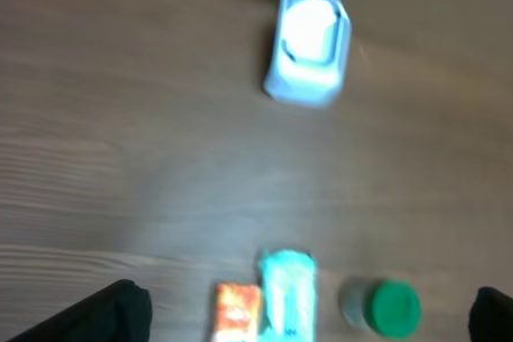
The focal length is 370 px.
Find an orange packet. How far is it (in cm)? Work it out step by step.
Position in the image: (234, 337)
Endpoints: (215, 318), (260, 322)
Apparent span = sqrt((260 - 215)^2 + (322 - 318)^2) = 45 px
Actual span: about 5.0 cm
Depth = focal length * actual span / apparent span = 370 * 5.0 / 45 = 41.1 cm
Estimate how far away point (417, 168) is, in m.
0.590
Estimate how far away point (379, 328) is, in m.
0.414
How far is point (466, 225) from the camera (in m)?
0.603
